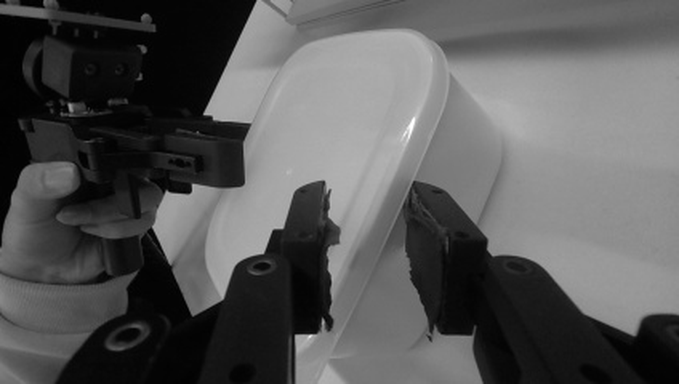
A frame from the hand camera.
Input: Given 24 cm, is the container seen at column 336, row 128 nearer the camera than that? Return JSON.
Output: {"estimate": true}
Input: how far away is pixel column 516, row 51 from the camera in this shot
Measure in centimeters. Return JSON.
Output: {"estimate_cm": 15.9}
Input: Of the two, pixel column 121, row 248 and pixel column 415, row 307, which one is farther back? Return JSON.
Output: {"estimate": "pixel column 121, row 248"}
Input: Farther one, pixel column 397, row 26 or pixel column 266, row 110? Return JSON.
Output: {"estimate": "pixel column 397, row 26"}
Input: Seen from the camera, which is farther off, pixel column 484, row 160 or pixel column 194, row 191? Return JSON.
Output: {"estimate": "pixel column 194, row 191"}
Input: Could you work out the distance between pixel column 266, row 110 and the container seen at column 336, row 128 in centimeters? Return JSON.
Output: {"estimate_cm": 6.4}
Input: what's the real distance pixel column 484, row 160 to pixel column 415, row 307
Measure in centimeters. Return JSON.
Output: {"estimate_cm": 6.4}
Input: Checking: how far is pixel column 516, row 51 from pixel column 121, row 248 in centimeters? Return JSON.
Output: {"estimate_cm": 24.6}
